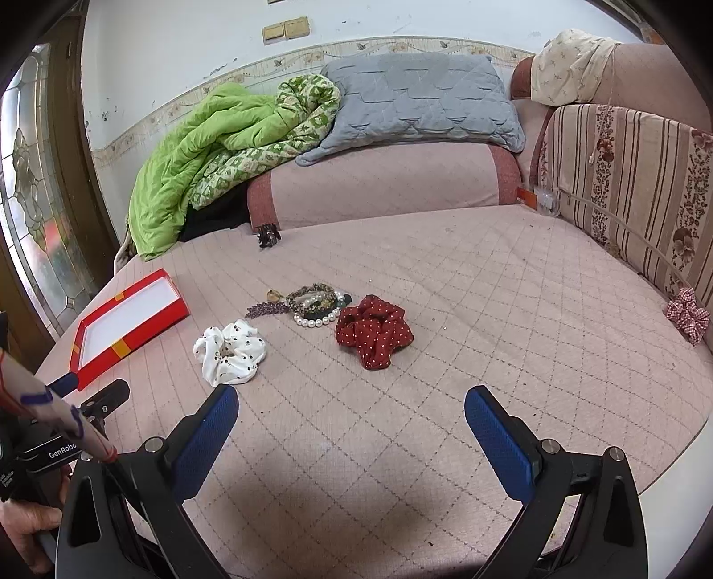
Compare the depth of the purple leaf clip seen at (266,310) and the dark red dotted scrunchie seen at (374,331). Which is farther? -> The purple leaf clip.
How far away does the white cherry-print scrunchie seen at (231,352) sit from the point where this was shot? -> 28.1 centimeters.
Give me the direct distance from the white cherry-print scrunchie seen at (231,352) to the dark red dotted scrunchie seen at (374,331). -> 15.9 centimeters.
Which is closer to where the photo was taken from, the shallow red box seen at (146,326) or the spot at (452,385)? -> The spot at (452,385).
